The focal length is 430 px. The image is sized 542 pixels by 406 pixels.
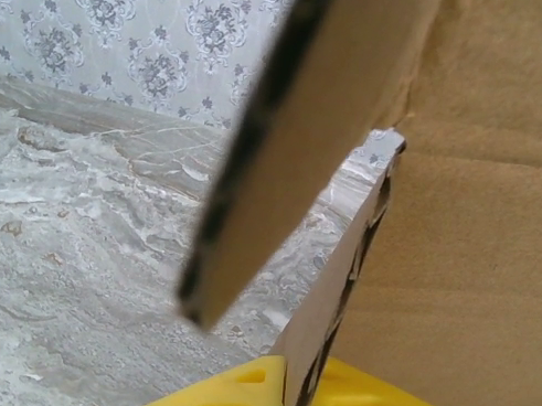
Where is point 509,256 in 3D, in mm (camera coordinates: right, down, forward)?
(55, 12, 98)

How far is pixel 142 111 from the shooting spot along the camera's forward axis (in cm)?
48.2

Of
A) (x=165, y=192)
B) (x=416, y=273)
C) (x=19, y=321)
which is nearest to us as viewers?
(x=416, y=273)

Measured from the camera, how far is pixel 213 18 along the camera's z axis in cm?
44.8

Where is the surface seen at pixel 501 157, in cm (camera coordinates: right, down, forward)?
(4.3, -0.8, 7.9)

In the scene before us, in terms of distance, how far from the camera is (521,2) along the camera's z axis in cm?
6.2

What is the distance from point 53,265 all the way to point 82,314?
1.87 inches

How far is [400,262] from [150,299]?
217 mm

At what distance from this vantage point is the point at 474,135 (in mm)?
76

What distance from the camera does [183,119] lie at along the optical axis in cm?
51.5

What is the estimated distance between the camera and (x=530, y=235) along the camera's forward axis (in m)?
0.094

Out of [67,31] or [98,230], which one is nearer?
[98,230]

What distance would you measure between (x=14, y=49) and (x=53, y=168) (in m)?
0.212

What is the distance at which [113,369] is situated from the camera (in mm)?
235

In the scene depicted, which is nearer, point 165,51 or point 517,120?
point 517,120

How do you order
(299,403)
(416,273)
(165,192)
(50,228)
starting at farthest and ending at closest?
(165,192), (50,228), (416,273), (299,403)

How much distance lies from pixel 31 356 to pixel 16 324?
25 mm

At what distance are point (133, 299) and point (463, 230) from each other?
23.2cm

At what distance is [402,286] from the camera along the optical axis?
0.100 m

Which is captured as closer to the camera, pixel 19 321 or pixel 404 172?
pixel 404 172

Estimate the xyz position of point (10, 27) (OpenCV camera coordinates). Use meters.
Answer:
(-0.281, -0.190, 0.475)

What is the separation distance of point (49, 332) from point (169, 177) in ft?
0.592

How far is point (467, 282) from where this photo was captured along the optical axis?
102 mm
